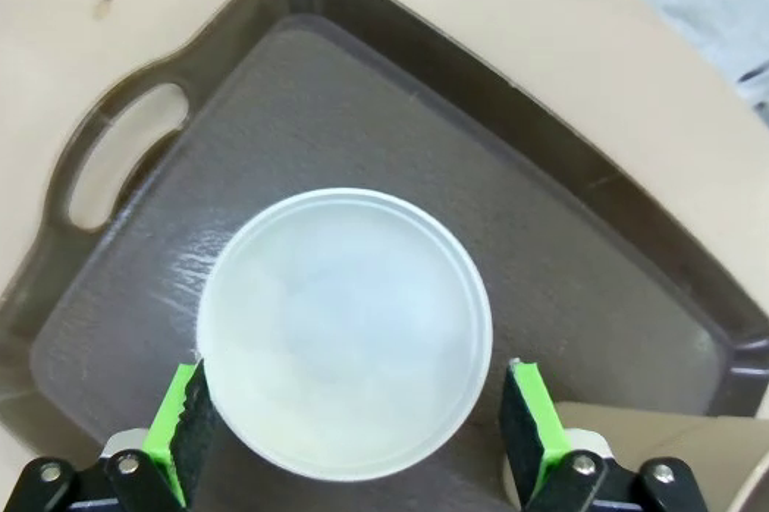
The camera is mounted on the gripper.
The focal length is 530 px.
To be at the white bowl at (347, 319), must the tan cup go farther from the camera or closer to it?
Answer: farther
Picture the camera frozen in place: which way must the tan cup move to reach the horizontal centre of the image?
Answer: left
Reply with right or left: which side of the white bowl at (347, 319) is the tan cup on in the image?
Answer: right
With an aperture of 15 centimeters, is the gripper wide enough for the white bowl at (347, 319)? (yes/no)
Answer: Yes
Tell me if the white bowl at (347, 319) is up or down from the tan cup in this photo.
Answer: up
